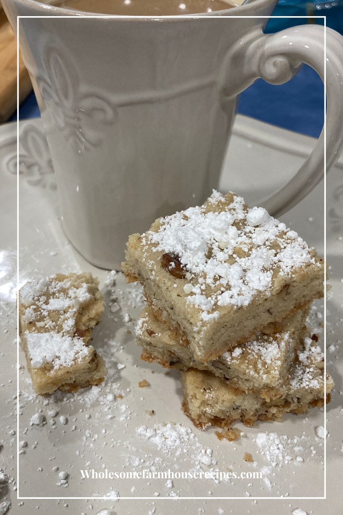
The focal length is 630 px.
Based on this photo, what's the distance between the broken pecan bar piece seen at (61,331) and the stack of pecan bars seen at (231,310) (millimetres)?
61mm
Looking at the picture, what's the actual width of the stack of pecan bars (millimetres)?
66mm
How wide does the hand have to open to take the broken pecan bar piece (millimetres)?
24mm
